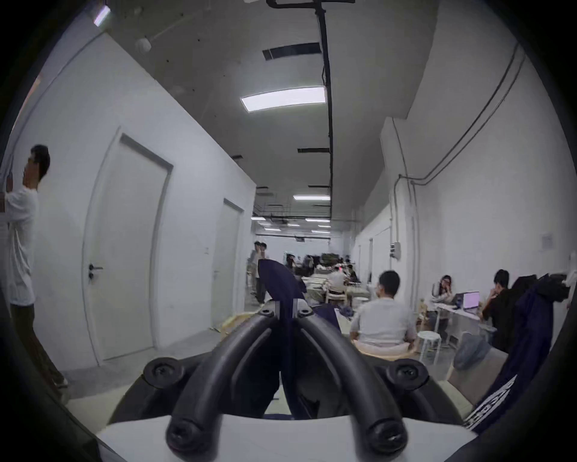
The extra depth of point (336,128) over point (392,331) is 3.61 meters.
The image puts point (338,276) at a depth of 4.53 meters.
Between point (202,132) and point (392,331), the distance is 3.27 meters.
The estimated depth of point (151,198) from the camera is 1.51 meters.
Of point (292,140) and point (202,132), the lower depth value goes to point (202,132).
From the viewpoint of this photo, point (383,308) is 1.12 meters away.
